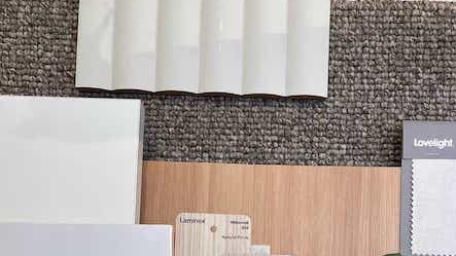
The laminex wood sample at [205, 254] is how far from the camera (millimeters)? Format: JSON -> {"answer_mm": 782}
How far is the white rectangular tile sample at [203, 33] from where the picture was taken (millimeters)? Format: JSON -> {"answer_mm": 870}
